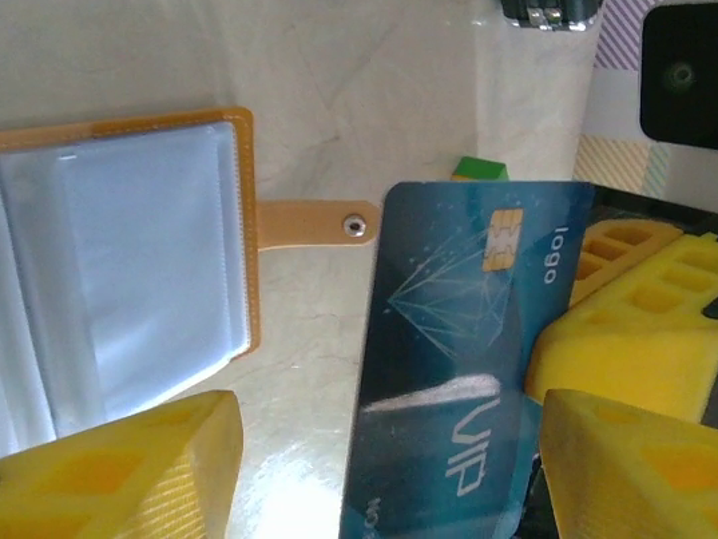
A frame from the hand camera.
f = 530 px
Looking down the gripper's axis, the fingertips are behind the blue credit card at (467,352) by 6 mm.
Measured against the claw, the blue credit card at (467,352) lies right.
